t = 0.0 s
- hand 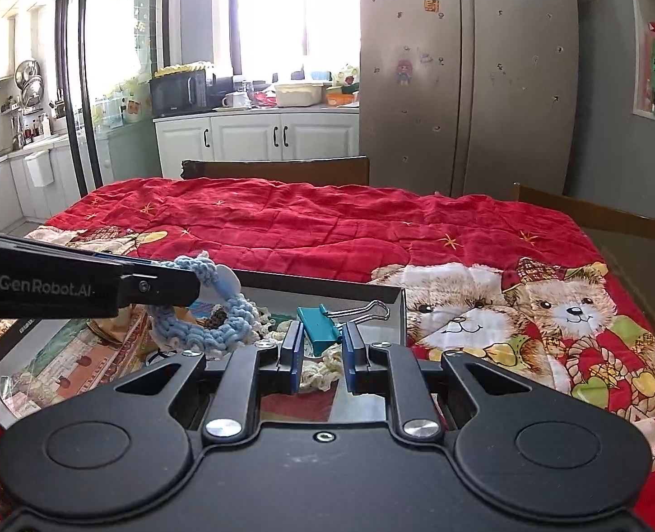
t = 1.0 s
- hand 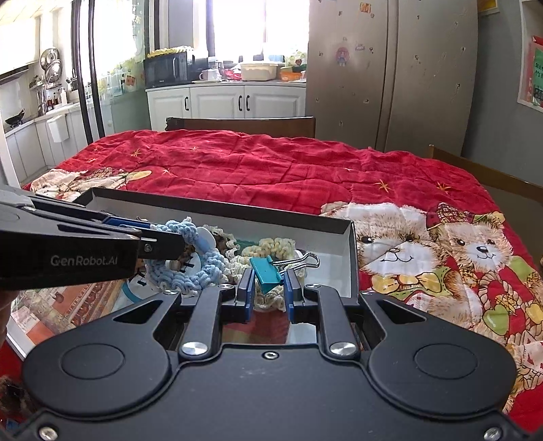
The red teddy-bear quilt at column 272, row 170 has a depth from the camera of 15.0 inches.
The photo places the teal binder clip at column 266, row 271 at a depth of 5.9 inches.
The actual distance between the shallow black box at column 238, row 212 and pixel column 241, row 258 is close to 2.2 inches.
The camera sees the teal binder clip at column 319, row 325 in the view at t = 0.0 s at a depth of 5.8 inches.
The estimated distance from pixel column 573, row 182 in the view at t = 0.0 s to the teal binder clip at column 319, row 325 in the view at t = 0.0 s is 58.6 inches.
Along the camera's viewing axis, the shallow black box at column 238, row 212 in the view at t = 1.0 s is 9.4 inches out.
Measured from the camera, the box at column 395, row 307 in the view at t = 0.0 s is 10.1 inches away.
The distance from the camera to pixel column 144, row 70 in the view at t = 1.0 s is 66.8 inches.
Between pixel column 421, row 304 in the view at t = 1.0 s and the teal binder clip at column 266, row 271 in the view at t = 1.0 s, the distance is 5.2 inches.
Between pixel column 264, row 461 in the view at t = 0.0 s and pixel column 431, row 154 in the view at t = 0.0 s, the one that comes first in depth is pixel column 264, row 461 in the view at t = 0.0 s.
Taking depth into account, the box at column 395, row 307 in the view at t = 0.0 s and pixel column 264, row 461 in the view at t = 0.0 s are 8.5 inches apart.
